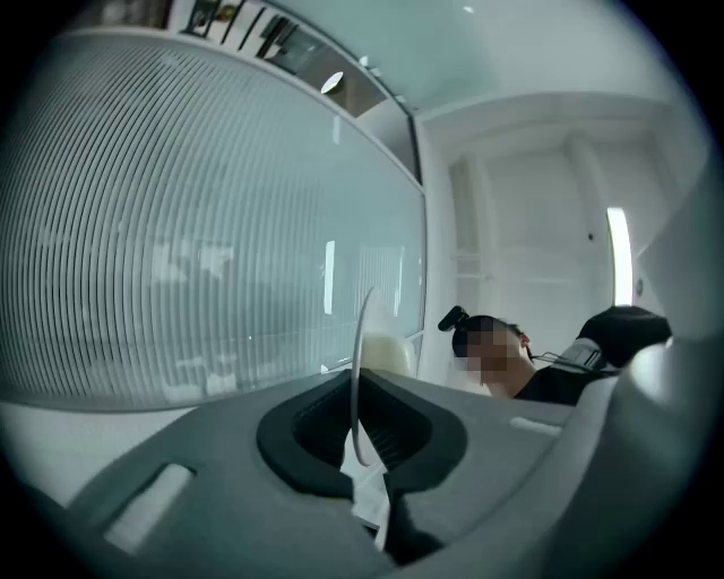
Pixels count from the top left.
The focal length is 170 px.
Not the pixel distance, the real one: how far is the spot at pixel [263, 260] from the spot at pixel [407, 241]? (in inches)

About 35.8 in.

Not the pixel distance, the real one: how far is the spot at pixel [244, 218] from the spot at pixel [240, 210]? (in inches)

About 1.0 in.

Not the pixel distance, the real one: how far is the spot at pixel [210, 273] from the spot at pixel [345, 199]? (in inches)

About 22.0 in.

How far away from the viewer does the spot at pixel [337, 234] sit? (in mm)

The camera is 643 mm from the spot at pixel [337, 234].

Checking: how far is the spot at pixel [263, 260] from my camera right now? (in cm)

44.2 cm or so.

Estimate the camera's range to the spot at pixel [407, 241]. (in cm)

It's about 108.6 cm away.

